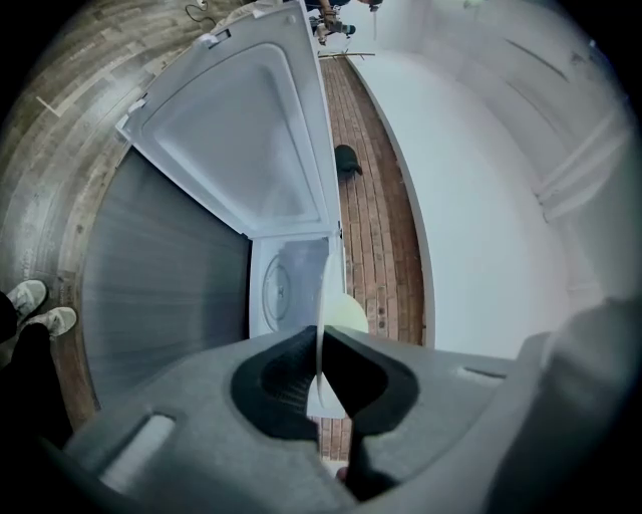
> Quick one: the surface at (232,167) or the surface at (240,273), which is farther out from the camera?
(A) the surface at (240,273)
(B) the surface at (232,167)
(A) the surface at (240,273)
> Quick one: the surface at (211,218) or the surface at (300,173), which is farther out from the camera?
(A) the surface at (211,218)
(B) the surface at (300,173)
(A) the surface at (211,218)
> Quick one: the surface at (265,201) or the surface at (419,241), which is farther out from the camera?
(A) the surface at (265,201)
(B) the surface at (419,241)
(B) the surface at (419,241)
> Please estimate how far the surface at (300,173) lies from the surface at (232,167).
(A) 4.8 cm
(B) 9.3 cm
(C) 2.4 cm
(B) 9.3 cm
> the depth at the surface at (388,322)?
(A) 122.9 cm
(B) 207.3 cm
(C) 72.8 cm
(C) 72.8 cm
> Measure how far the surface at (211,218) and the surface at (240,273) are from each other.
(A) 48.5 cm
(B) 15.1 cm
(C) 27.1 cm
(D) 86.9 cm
(B) 15.1 cm
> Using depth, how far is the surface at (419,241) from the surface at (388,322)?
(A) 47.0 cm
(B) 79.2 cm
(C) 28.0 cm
(A) 47.0 cm
